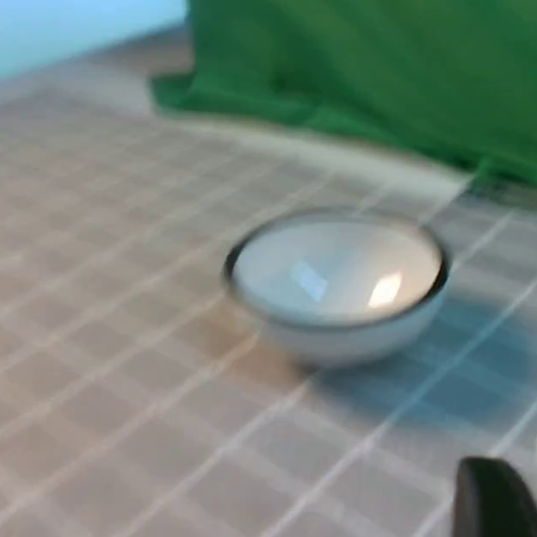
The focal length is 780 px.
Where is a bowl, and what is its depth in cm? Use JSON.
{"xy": [336, 273], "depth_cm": 41.8}
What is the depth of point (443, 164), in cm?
55.7
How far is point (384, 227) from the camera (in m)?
0.436
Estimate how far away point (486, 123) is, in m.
0.582
